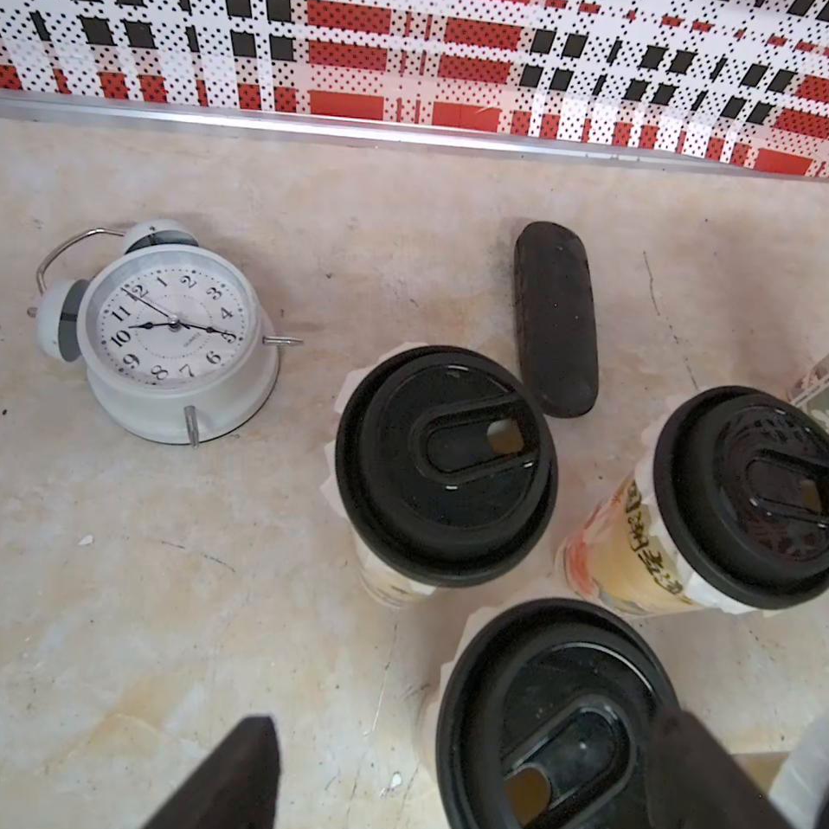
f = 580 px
To shove the white alarm clock @ (163, 324) toward the middle of the image, which side of it do you press on, right or left?
=> left
To make the white alarm clock @ (163, 324) bump the black round plastic lid @ (446, 472) by a sideways shove, should the shove go rightward or leftward, as the camera sees it?
=> rightward
Taking image rows numbered from the top, is the row of the white alarm clock @ (163, 324) minus the row of the black round plastic lid @ (446, 472) positive or negative?
=> negative
If a ripple spread out evenly in all directions from the camera, which object would it pass second, the black round plastic lid @ (446, 472) or the white alarm clock @ (163, 324)?
=> the white alarm clock
